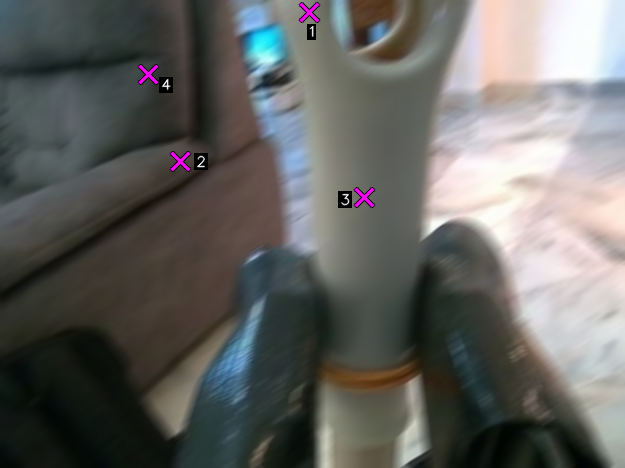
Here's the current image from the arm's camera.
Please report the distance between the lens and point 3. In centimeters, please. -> Approximately 7.4 cm.
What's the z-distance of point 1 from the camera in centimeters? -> Approximately 6.2 cm.
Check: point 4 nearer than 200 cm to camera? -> Yes.
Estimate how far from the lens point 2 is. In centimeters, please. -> Approximately 99.3 cm.
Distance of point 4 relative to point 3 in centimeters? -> Approximately 99.4 cm.
